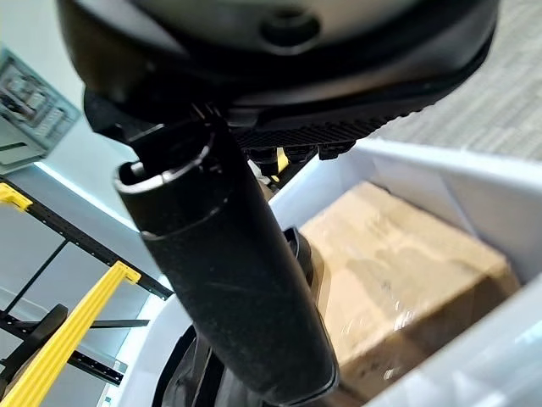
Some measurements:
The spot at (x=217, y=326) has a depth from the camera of 7 centimetres.
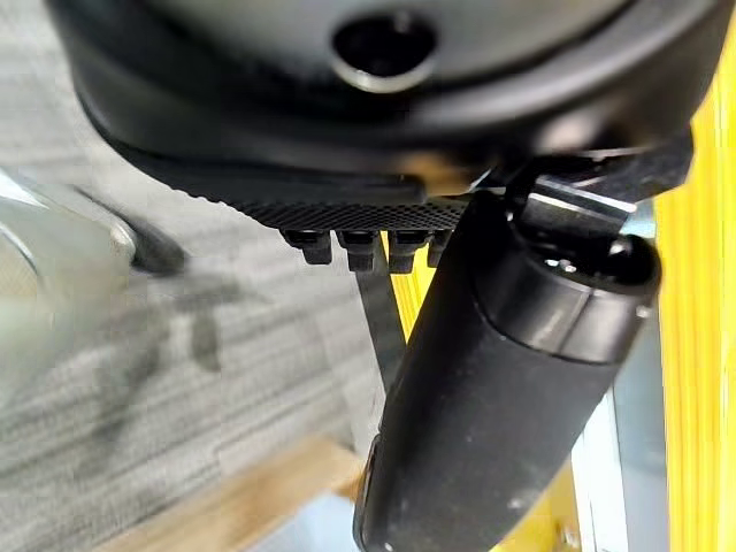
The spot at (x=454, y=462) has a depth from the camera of 7 centimetres.
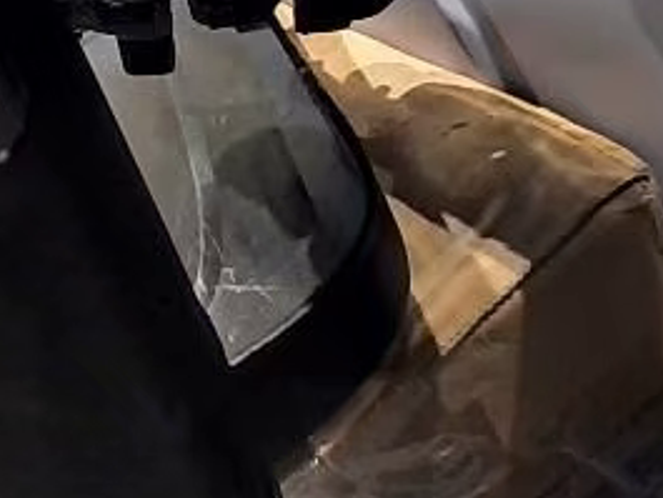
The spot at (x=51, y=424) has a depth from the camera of 7 centimetres.
